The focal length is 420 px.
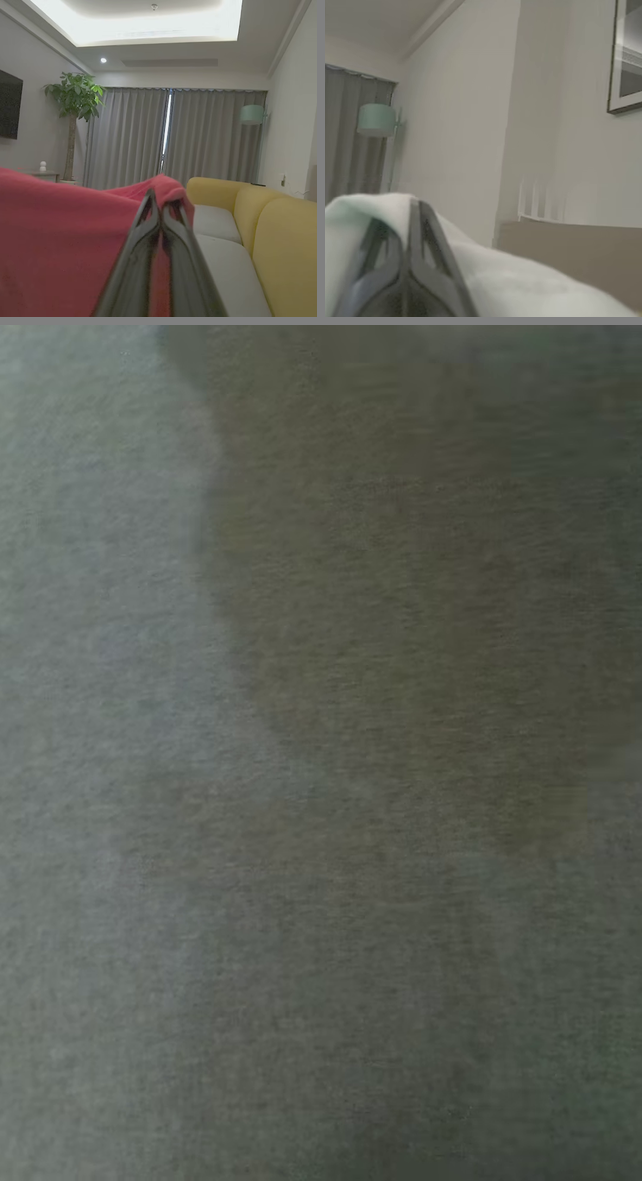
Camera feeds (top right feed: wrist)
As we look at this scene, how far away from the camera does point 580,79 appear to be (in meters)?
1.997

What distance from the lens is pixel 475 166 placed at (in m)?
2.105

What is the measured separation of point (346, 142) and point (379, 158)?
327 mm

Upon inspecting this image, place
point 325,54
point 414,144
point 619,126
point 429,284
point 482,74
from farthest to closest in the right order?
point 325,54 > point 414,144 > point 482,74 > point 619,126 > point 429,284

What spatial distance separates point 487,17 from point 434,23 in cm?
78.3

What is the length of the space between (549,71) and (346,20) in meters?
1.918

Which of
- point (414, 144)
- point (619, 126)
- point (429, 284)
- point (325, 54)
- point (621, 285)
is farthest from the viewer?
point (325, 54)

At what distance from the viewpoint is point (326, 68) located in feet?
11.349

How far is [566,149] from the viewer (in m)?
1.971

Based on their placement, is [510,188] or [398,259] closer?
[398,259]

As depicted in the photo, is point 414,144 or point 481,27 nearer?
point 481,27

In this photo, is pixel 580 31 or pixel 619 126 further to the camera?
pixel 580 31

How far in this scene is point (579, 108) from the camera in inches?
77.31

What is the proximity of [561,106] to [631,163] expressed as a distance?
52.7 centimetres

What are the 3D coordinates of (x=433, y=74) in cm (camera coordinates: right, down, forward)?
(-34.6, -57.5, 291.2)

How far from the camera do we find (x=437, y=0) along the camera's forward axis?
2.891 meters

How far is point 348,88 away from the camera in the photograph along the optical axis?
3.543 m

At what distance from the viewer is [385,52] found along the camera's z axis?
3.669 meters

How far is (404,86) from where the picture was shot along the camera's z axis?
139.72 inches

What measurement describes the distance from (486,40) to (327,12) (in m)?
1.568

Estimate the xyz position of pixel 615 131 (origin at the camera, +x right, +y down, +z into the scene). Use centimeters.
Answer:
(49.6, -10.1, 174.9)

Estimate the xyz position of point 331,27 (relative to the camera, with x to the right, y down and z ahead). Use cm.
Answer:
(-123.7, -108.5, 334.6)

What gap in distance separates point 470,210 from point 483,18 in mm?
1056
